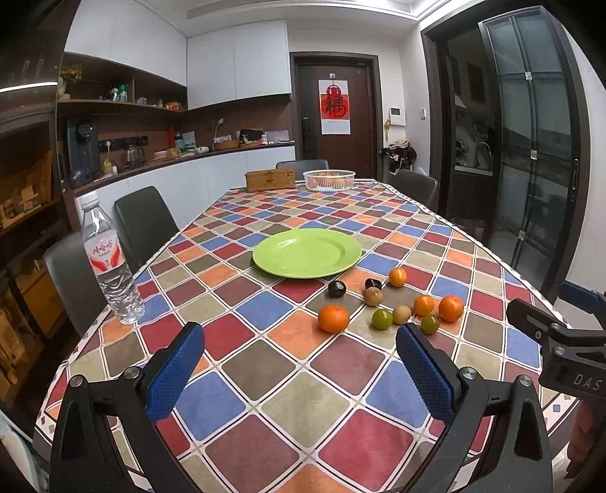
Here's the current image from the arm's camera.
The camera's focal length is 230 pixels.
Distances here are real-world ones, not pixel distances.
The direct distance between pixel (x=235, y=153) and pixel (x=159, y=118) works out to 36 in.
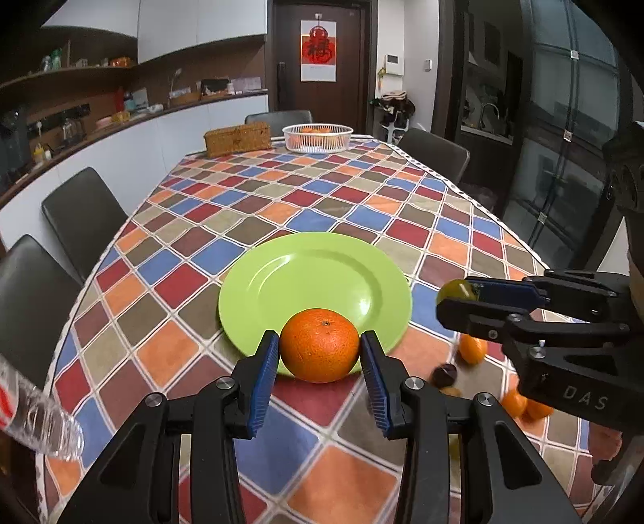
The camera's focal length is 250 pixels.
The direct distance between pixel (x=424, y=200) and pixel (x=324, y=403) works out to 19 in.
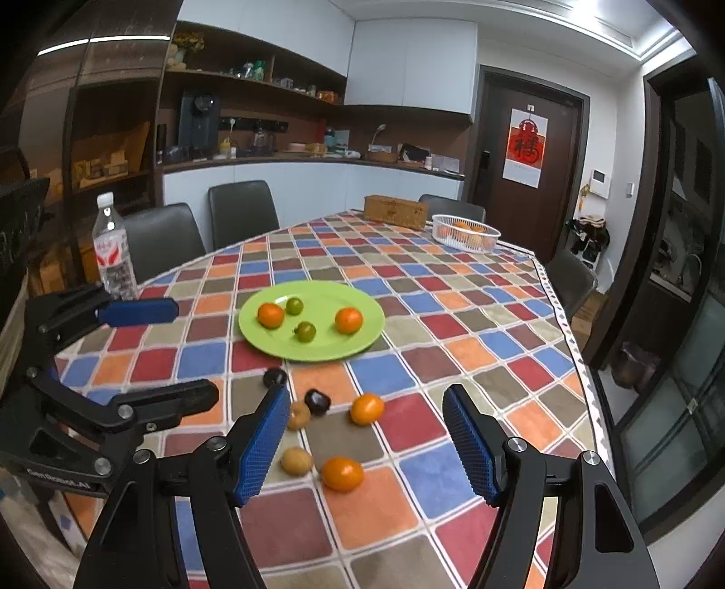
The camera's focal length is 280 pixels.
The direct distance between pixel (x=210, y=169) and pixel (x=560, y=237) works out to 97 in.
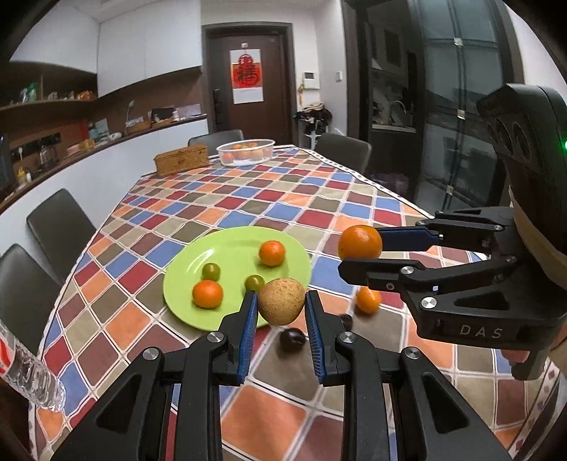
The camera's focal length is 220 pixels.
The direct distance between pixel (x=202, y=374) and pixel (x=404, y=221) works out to 19 in.
